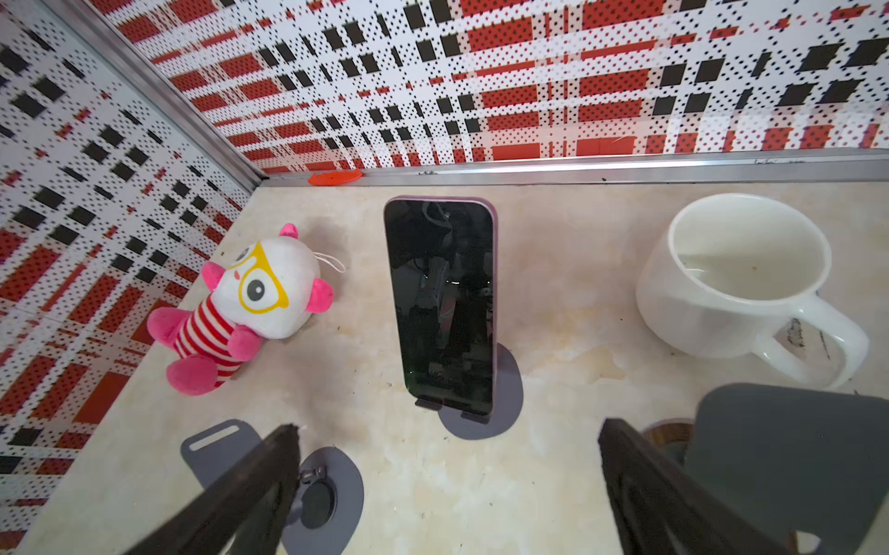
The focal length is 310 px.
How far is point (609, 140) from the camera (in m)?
0.39
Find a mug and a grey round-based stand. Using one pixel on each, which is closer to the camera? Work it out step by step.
Mug: pixel (729, 249), depth ≈ 24.3 cm
Grey round-based stand: pixel (504, 399), depth ≈ 27.9 cm
Comparison: 24.3 < 27.9
Answer: mug
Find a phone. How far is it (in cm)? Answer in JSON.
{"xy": [440, 232], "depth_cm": 18.1}
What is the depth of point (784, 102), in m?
0.31
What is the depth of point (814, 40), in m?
0.27
